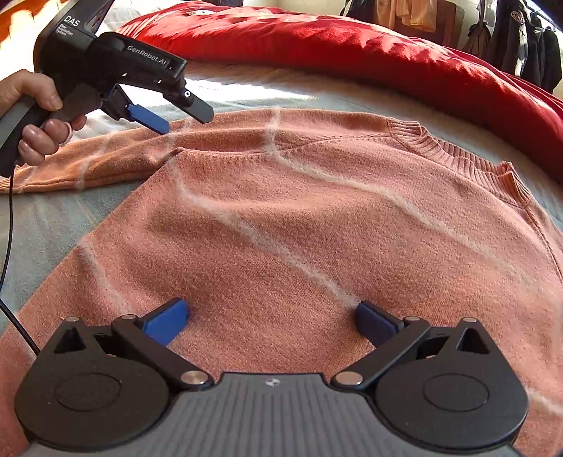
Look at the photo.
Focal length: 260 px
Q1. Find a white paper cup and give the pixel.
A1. not found

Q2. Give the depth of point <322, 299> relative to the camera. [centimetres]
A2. 13.7

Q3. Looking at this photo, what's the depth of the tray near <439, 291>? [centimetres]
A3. no tray in this image

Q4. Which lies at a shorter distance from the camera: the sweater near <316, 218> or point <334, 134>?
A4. sweater near <316, 218>

